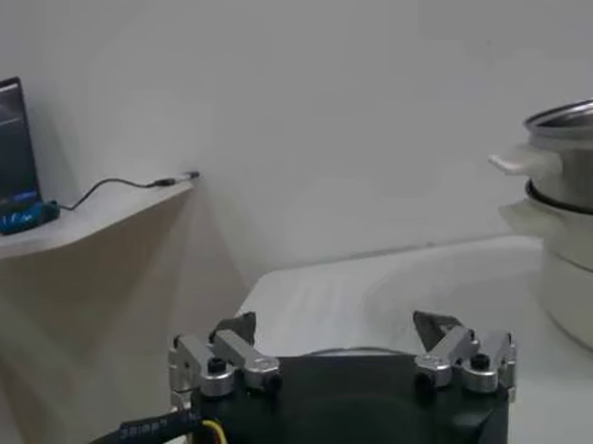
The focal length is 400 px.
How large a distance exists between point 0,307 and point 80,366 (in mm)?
236

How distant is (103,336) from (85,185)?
353mm

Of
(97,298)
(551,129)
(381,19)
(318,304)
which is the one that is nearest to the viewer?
(551,129)

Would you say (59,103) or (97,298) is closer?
(59,103)

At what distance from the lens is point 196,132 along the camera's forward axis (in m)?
0.754

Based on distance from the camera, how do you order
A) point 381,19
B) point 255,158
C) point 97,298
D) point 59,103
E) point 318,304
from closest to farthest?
point 318,304, point 381,19, point 255,158, point 59,103, point 97,298

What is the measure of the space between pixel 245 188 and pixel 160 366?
0.478 m

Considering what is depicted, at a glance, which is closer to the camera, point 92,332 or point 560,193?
point 560,193

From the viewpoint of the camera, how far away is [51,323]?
95.3 centimetres

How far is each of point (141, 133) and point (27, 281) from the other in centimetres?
47.4

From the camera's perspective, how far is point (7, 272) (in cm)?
94.1

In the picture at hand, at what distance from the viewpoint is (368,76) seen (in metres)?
0.663

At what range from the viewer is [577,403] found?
31.7 cm

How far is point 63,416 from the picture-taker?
1032mm

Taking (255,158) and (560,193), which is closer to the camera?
(560,193)

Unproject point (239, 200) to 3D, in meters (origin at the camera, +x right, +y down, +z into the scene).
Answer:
(-0.108, -0.040, 0.773)

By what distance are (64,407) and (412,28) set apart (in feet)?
3.831

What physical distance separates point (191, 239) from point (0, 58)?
0.509 metres

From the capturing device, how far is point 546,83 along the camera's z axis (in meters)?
0.609

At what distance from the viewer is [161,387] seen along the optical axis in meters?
0.941

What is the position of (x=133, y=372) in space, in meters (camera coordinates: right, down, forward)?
(-0.382, 0.353, 0.943)

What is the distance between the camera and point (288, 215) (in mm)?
761

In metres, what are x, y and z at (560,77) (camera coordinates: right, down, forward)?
(0.417, -0.227, 0.602)
